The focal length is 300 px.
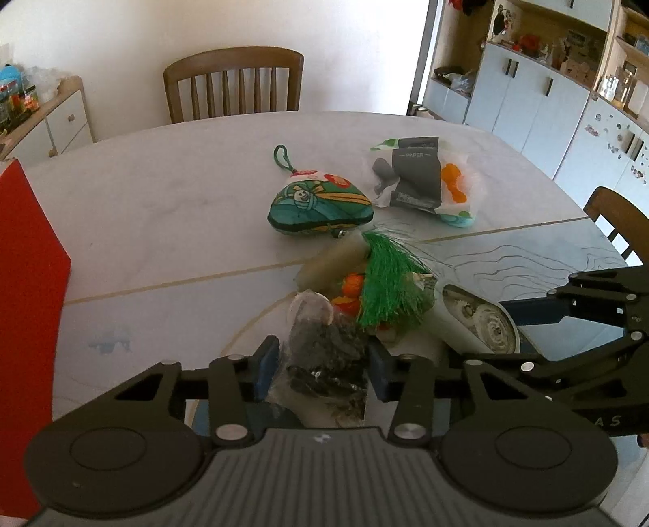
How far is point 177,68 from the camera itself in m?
0.670

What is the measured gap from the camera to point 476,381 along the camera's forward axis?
79 millimetres

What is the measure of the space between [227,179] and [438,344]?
0.762 feet

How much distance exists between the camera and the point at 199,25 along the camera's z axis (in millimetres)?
661

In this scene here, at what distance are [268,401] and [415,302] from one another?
0.093 m

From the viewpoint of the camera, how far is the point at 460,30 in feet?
6.343

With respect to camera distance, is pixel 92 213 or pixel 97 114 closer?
pixel 92 213

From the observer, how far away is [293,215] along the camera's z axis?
199 mm

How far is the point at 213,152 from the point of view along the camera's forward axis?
1.015 ft

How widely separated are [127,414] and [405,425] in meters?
0.068

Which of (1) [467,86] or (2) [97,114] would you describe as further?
(1) [467,86]

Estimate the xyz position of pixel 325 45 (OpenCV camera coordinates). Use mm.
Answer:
(13, -786, 849)

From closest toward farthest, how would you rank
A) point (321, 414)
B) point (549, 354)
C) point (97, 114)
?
1. point (321, 414)
2. point (549, 354)
3. point (97, 114)

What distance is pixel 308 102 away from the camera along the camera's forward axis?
1.010 metres

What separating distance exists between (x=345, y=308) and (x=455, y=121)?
2.677 m

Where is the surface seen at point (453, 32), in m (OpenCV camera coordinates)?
(1.217, -2.197, 1.957)

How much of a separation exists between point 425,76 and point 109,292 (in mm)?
3055

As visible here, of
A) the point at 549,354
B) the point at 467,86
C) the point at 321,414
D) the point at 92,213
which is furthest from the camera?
the point at 467,86

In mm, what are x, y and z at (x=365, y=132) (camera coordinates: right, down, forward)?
(58, -184, 372)

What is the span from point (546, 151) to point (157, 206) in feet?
7.071

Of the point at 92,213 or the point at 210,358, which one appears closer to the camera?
the point at 210,358

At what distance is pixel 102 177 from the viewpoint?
27.3cm

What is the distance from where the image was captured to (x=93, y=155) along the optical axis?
1.007ft
